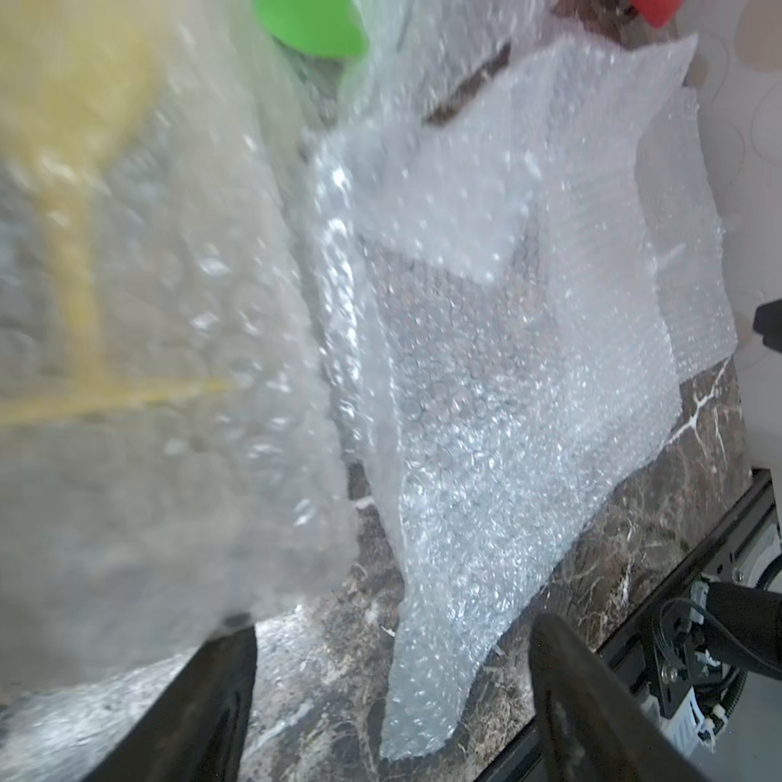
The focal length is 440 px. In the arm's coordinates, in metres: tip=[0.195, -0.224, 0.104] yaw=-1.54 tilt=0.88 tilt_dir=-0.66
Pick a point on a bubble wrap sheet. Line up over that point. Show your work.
Bubble wrap sheet: pixel (511, 381)
Where the gripper would land: (242, 565)
Offset right in the picture ≈ 0.163 m
Offset up in the picture ≈ 0.084 m
Picture right, in the arm's axes = (cos(yaw), sin(yaw)) = (cos(-1.54), sin(-1.54)) = (0.031, -1.000)
Picture up, in the arm's axes = (-sin(yaw), cos(yaw)) = (1.000, 0.031)
Move = offset right · picture right + offset up · picture up = 0.163 · (0.031, -1.000) + 0.084 · (1.000, 0.031) = (0.089, -0.160) m
New position = tip + move = (0.195, -0.224) + (0.089, -0.160) = (0.284, -0.384) m
Length of the move = √(0.089² + (-0.160)²) = 0.183 m
Lined up already (within 0.02 m)? 0.183 ≥ 0.02, so no
